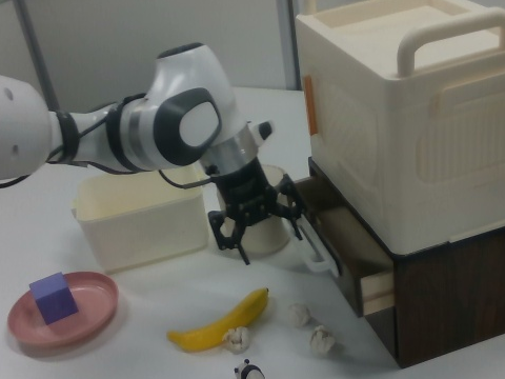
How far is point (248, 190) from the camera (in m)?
0.931
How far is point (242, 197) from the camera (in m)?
0.934
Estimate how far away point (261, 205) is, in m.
0.965
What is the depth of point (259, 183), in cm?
93.8
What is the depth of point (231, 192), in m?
0.930
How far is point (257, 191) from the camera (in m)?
0.937
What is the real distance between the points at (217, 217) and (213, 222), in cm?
1.2
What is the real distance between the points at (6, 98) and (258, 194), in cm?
40.6
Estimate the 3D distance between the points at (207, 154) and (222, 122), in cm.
5.1
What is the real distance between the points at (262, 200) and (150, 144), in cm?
23.0
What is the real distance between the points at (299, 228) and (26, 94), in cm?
48.8
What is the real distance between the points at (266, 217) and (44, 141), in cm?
40.6
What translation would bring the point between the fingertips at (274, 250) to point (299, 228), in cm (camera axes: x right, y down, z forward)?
4.0, -3.4, -1.6
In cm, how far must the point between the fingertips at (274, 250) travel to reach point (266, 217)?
6.7
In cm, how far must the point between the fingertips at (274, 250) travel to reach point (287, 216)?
6.8
